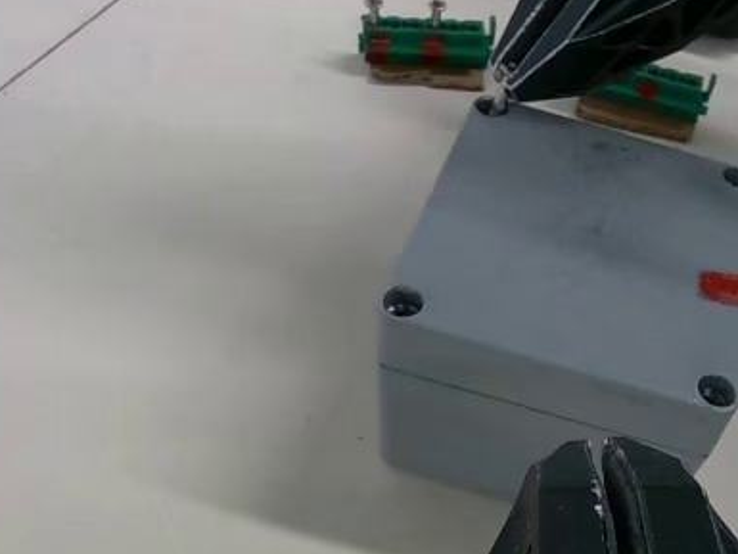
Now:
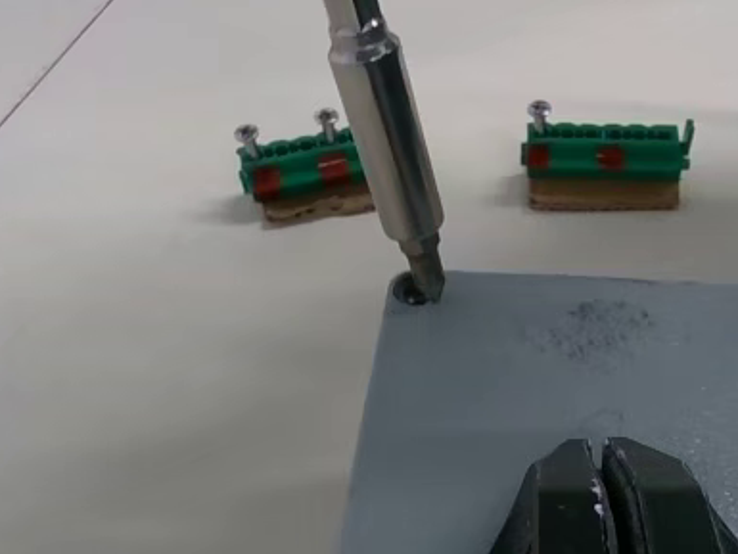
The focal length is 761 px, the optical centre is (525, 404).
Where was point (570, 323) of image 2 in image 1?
[585, 153]
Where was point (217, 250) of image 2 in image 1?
[329, 89]
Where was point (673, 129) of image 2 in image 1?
[700, 79]
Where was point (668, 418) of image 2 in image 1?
[632, 216]
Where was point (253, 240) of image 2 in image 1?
[359, 89]
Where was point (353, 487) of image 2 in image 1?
[429, 204]
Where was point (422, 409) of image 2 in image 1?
[480, 173]
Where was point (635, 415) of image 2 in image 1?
[613, 209]
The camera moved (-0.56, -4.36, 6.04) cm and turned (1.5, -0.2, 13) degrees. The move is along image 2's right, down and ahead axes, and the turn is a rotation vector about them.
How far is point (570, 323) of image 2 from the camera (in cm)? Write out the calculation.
In image 1: (585, 153)
Lens distortion: small
Corrected for the turn = (585, 153) rotated by (-1.5, 0.2, -13) degrees = (532, 167)
Parallax in y = 167 - 323 = -156 px
Pixels from centre = 167 - 404 = -237 px
Depth = (focal length * move down - pixels from centre * move ahead) / parallax = (761 * (-4.36) - (-237) * 6.04) / (-156) = (-3317.96 - (-1431.48)) / (-156) = -1886.48 / (-156) = 12.1 cm
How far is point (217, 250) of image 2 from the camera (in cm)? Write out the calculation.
In image 1: (329, 89)
Lens distortion: small
Corrected for the turn = (329, 89) rotated by (-1.5, 0.2, -13) degrees = (271, 163)
Parallax in y = 163 - 250 = -87 px
Pixels from centre = 163 - 404 = -241 px
Depth = (focal length * move down - pixels from centre * move ahead) / parallax = (761 * (-4.36) - (-241) * 6.04) / (-87) = (-3317.96 - (-1455.64)) / (-87) = -1862.32 / (-87) = 21.4 cm
